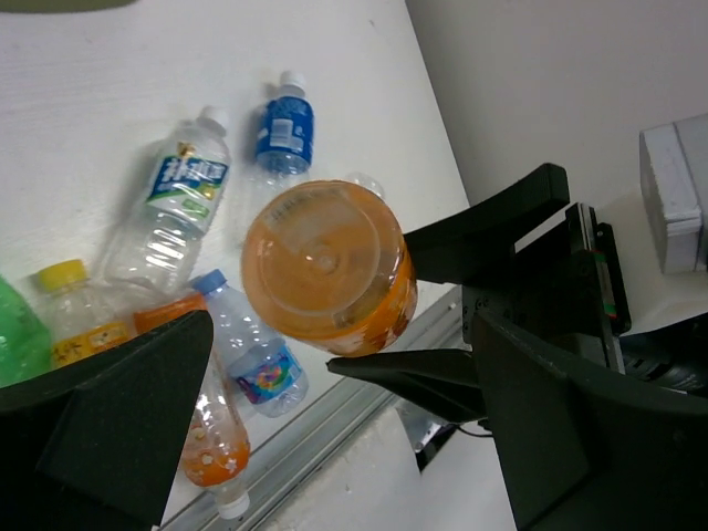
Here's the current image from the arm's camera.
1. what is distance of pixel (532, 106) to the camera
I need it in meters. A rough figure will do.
~0.72 m
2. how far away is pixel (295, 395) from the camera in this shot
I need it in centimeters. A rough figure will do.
~45 cm
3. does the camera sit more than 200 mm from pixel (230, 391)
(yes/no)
Yes
